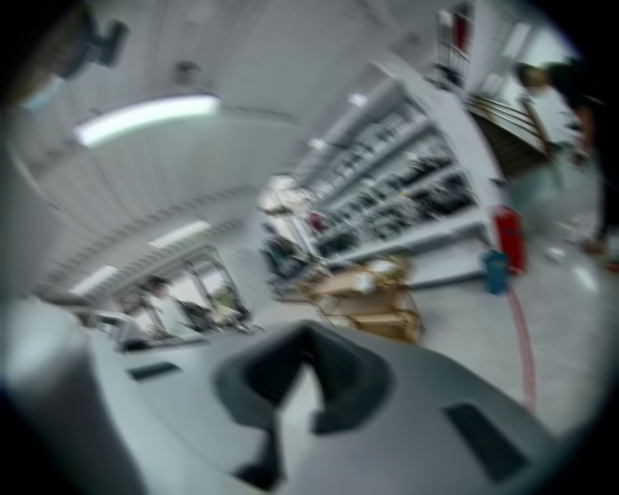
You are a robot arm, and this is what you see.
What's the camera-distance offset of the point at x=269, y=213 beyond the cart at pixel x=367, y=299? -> 4738 millimeters.
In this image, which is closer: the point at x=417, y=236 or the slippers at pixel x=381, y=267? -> The slippers at pixel x=381, y=267.
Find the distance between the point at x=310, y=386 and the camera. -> 1084 millimeters.
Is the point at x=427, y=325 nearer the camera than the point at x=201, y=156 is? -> Yes.
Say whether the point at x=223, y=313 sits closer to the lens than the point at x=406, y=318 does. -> No.
